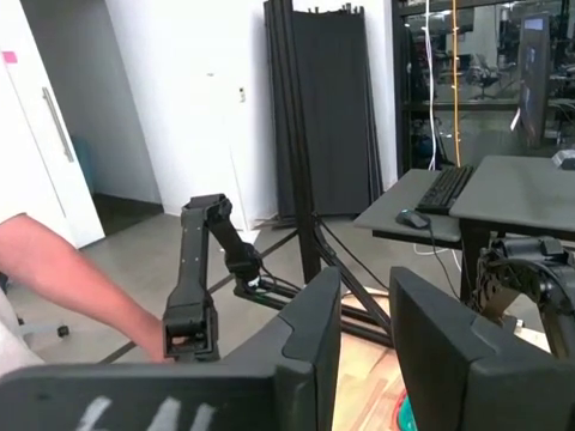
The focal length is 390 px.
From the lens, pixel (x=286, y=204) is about 3545 millimeters away.
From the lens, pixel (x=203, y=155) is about 3533 millimeters away.
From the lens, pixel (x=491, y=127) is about 3432 millimeters away.
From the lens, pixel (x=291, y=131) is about 773 millimeters away.
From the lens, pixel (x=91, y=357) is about 2391 millimeters away.
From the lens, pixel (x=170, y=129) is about 3661 millimeters away.
